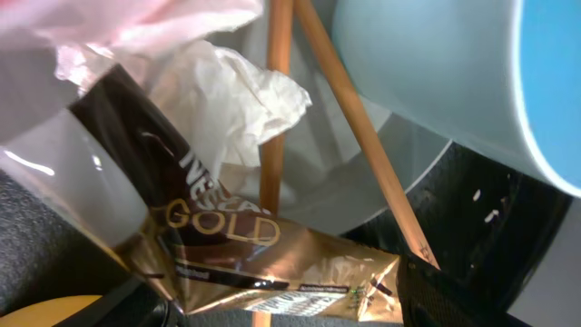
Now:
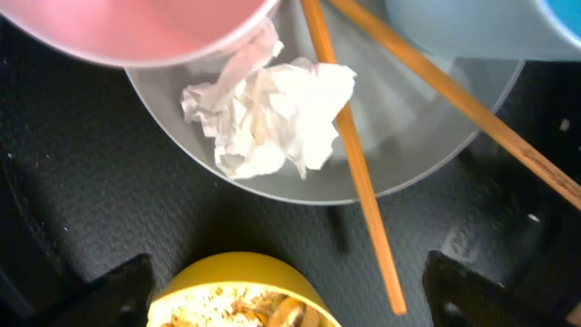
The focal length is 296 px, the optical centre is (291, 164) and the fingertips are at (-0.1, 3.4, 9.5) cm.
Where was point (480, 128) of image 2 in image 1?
[389, 205]
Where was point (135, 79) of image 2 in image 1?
out of view
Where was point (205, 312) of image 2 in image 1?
out of view
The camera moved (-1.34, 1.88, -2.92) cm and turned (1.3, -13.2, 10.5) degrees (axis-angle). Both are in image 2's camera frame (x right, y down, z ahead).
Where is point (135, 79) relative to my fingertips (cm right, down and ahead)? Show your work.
Same point in image 1: out of view, so can't triangulate
Depth by eye ≈ 12.4 cm
Right of the camera = (x - centre x) · depth / focal length = (135 - 291) · 12.4 / 296 = -6.5 cm
Down from the camera = (y - centre y) · depth / focal length = (79 - 164) · 12.4 / 296 = -3.6 cm
From the fingertips = (right, down, depth) - fingertips = (-6.5, -3.6, 12.4) - (-0.1, 3.4, 9.5) = (-6.4, -7.0, 2.9) cm
Would closing now pinch that exact spot? no
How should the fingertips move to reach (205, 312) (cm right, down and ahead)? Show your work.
Same point in image 1: out of view, so can't triangulate
Depth by eye ≈ 16.5 cm
Right of the camera ≈ -4.8 cm
Down from the camera ≈ 8.4 cm
From the fingertips = (right, down, depth) - fingertips = (-4.8, 8.4, 16.5) - (-0.1, 3.4, 9.5) = (-4.7, 5.0, 7.0) cm
Would closing now pinch that exact spot? no
